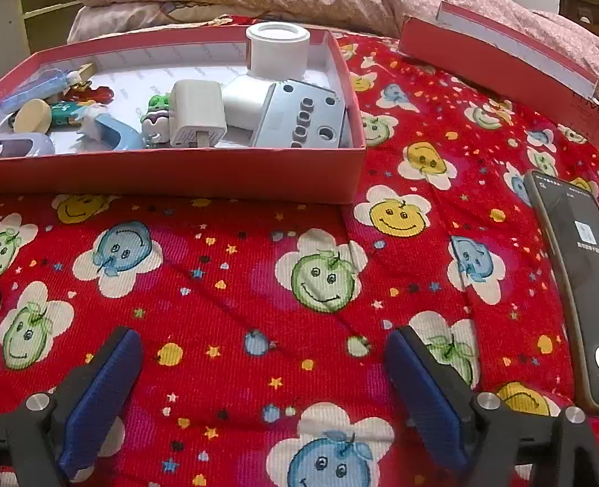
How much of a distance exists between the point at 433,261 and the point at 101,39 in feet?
1.019

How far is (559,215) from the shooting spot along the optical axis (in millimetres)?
172

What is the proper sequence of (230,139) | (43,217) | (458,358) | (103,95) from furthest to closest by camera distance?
1. (103,95)
2. (230,139)
3. (43,217)
4. (458,358)

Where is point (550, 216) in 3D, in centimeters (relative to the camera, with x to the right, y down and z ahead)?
(15.5, -1.5, 17.0)

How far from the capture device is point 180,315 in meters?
0.117

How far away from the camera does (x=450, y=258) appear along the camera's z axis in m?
0.140

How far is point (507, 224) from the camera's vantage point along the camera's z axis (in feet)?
0.520

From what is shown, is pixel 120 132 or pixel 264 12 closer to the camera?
pixel 120 132

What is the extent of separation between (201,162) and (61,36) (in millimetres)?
1850

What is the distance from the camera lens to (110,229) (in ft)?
0.453

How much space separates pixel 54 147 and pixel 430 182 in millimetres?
216

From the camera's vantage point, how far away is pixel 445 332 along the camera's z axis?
0.119m

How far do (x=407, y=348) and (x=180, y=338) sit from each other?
2.98 inches

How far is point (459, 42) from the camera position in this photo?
30.4 centimetres

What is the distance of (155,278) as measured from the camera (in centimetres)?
12.5

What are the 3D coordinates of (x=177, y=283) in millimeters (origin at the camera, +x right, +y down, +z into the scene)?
(-46, 16, 125)

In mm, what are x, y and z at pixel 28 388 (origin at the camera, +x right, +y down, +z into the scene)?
(-96, 54, 87)

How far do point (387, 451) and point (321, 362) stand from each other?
38 millimetres

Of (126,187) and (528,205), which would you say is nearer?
(126,187)

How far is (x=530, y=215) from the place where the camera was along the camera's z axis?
0.179 meters

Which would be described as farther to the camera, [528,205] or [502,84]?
[502,84]

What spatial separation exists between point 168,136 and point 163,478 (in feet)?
0.526

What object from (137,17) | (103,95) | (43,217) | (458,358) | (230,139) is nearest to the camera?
(458,358)
